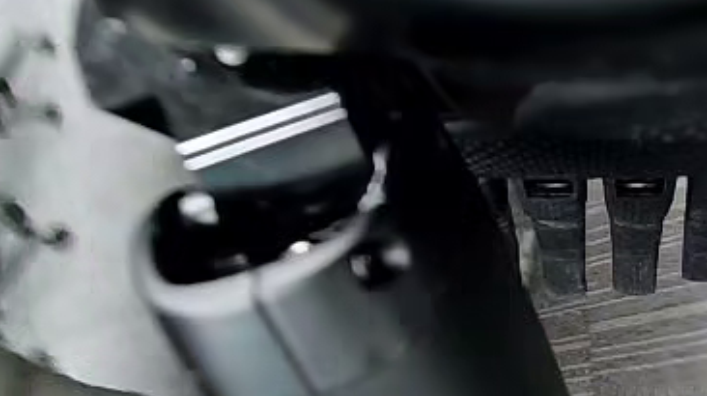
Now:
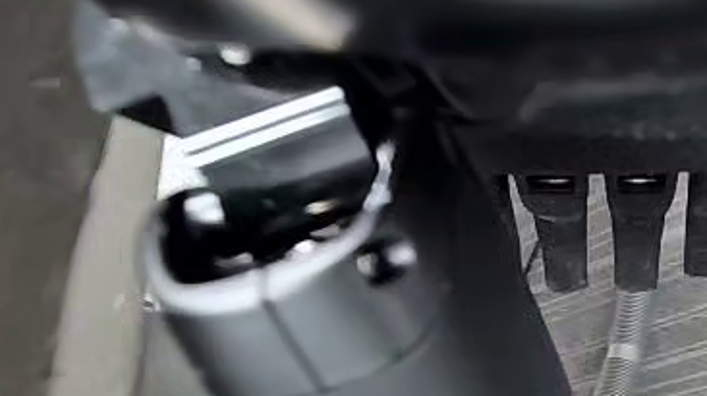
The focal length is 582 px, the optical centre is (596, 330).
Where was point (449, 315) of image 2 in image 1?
on the gripper
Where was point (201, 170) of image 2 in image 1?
on the gripper
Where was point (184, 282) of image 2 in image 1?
on the gripper
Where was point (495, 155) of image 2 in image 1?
on the gripper
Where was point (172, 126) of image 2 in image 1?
on the gripper
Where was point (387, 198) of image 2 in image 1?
on the gripper
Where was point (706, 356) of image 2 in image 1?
[583, 344]
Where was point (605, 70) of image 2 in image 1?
on the gripper
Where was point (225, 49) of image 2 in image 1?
on the gripper
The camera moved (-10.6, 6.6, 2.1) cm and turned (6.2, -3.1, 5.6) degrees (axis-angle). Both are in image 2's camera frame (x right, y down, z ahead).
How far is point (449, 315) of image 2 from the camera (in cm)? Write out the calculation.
In image 1: it moves with the camera, so can't triangulate
Estimated depth ≈ 5.3 cm
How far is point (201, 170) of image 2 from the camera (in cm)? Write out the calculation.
In image 1: it moves with the camera, so can't triangulate
Estimated depth ≈ 4.9 cm
